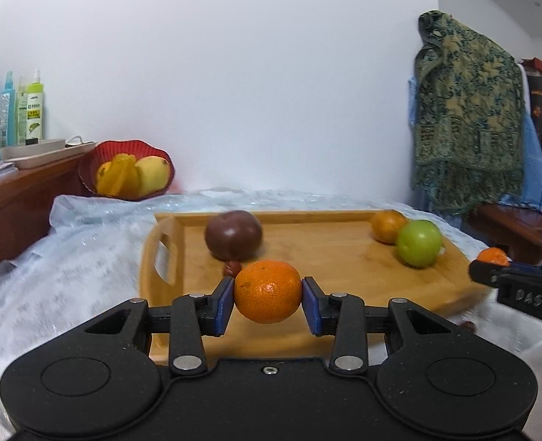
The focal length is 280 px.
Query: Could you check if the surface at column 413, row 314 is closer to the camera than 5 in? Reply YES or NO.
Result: YES.
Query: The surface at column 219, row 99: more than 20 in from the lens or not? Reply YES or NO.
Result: YES.
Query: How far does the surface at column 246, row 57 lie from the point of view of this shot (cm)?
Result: 61.9 cm.
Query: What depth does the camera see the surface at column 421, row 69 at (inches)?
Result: 26.0 in.
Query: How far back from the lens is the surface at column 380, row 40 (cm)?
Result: 64.8 cm.
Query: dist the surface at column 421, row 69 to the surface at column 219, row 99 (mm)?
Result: 614 mm.
